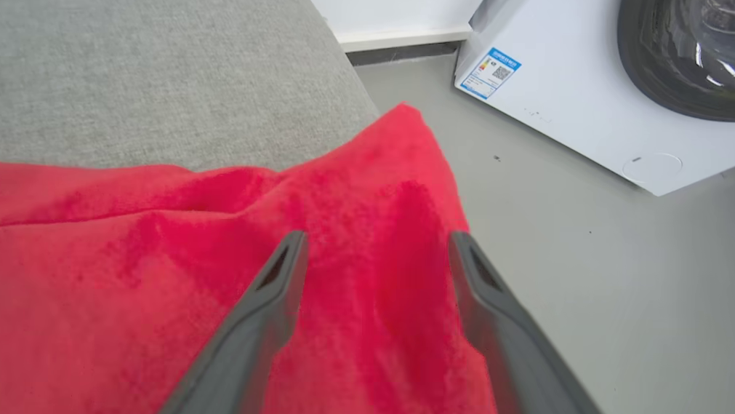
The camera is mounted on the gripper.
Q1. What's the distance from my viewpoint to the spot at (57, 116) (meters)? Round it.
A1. 0.14 m

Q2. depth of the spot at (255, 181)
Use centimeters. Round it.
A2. 15 cm

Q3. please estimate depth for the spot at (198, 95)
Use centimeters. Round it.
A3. 17 cm

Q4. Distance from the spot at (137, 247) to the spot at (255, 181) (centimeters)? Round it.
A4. 5 cm

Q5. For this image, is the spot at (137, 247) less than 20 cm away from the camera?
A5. Yes

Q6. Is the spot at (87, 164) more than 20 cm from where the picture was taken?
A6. No

